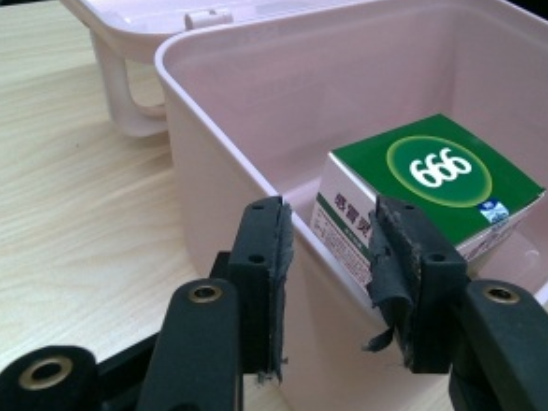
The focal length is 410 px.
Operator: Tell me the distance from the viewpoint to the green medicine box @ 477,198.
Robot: 7.6 in
